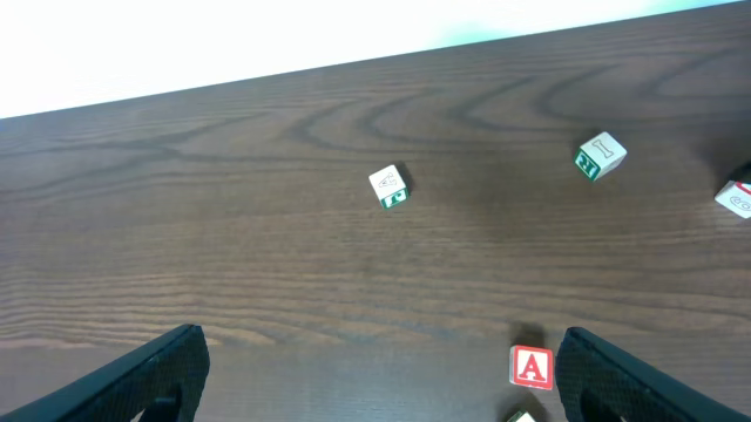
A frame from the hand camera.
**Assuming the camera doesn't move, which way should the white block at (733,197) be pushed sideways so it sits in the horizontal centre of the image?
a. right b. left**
b

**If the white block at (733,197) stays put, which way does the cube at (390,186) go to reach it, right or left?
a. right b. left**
a

